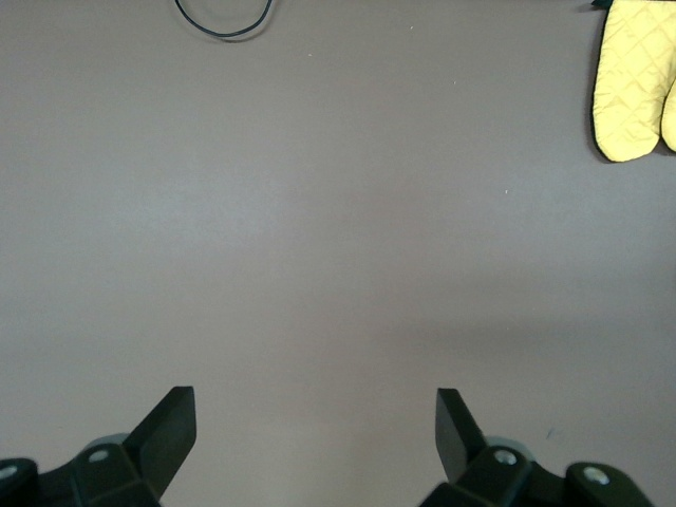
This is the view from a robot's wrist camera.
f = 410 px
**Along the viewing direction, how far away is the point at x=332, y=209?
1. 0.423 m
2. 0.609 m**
2. 0.609 m

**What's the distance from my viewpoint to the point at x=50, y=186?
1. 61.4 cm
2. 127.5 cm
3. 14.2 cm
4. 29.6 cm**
1. 61.4 cm

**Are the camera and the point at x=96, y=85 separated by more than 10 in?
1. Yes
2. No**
1. Yes

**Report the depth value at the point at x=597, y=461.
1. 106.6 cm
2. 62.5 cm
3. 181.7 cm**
2. 62.5 cm

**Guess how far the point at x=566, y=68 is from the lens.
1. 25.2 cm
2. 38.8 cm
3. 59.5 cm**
3. 59.5 cm

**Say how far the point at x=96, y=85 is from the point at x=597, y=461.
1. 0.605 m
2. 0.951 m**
2. 0.951 m

